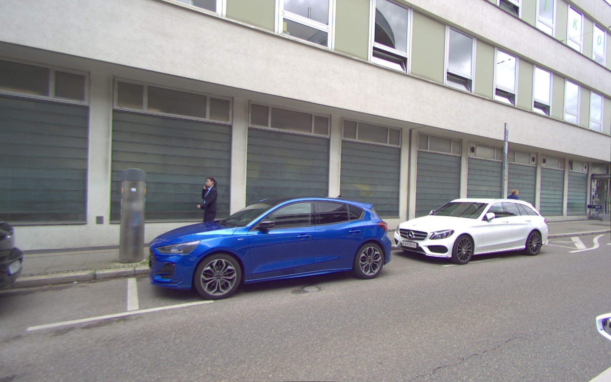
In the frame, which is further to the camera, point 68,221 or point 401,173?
point 401,173

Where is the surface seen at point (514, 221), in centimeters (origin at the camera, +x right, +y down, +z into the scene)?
(534, 70, 810)

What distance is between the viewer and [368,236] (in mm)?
5704

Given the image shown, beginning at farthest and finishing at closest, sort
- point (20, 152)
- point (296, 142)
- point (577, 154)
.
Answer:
1. point (577, 154)
2. point (296, 142)
3. point (20, 152)

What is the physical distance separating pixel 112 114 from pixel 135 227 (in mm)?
3175

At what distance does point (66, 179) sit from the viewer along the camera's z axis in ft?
23.5

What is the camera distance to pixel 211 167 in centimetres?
880

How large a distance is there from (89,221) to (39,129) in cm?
217

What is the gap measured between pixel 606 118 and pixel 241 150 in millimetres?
25037

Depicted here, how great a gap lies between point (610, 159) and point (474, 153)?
1364cm

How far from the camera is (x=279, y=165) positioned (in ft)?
32.4

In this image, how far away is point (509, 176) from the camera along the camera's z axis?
16675 mm

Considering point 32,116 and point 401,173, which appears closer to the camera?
point 32,116

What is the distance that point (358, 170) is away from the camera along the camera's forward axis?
11.4 meters

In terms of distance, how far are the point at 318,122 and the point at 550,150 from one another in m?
15.0

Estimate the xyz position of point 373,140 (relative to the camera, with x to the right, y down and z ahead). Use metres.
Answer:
(2.46, -1.92, 11.75)

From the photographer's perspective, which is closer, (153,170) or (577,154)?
(153,170)

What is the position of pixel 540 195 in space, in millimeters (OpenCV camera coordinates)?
(13619, 151, 18341)

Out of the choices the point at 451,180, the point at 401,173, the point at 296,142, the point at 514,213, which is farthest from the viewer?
the point at 451,180

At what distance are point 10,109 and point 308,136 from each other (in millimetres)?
7309

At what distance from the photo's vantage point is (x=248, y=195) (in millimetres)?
9499

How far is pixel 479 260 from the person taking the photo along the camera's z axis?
23.9 ft

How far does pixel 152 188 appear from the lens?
805 centimetres
